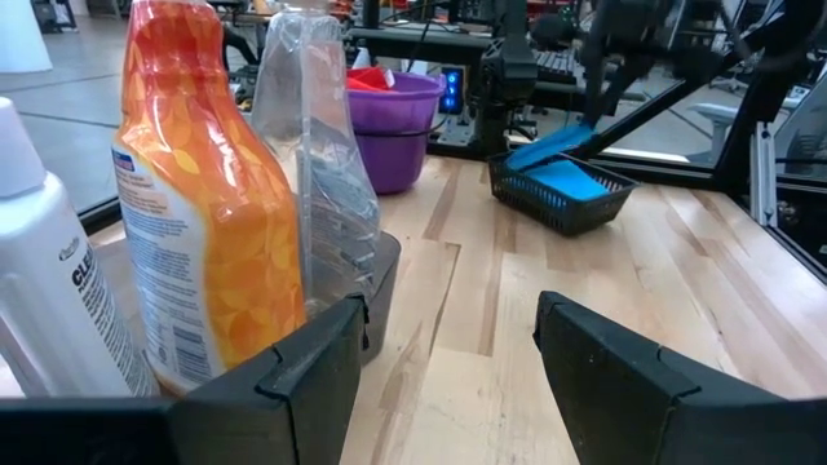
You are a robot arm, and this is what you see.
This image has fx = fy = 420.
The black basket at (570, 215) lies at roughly 17.7 inches from the camera.
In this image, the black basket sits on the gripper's right.
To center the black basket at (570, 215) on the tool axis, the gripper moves 6.0 inches to the right and 3.0 inches down.
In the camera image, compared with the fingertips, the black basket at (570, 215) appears higher.
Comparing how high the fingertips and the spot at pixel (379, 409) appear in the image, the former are higher.
